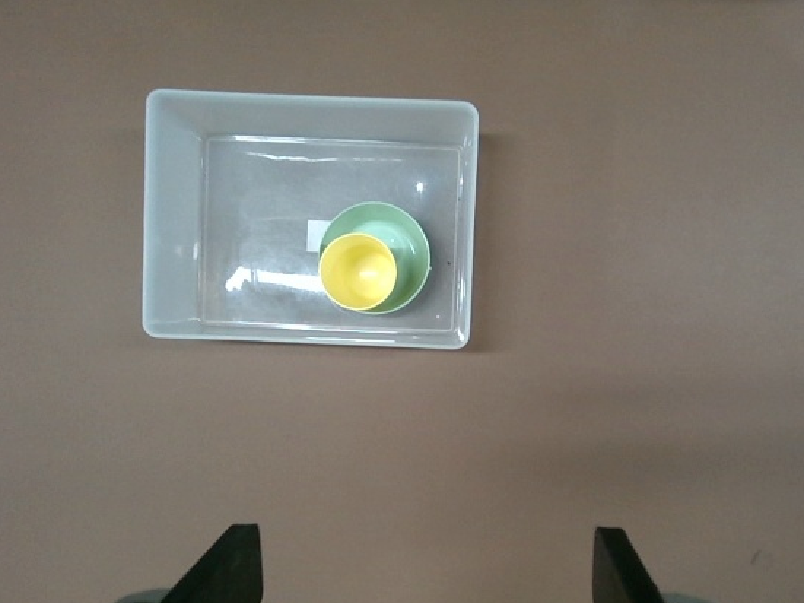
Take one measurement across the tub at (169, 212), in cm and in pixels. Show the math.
Real size ≈ 26.1 cm
Opposite edges: (304, 342), (314, 97)
Size in pixels = sqrt((314 - 304)^2 + (342 - 97)^2) = 245 px
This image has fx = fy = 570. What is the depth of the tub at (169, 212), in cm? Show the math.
Depth = focal length * real size / size in pixels = 570 * 26.1 / 245 = 60.7 cm
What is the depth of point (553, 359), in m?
0.66
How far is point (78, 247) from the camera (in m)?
0.64
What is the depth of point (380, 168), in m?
0.64
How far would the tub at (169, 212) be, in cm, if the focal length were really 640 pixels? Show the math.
Depth = focal length * real size / size in pixels = 640 * 26.1 / 245 = 68.2 cm
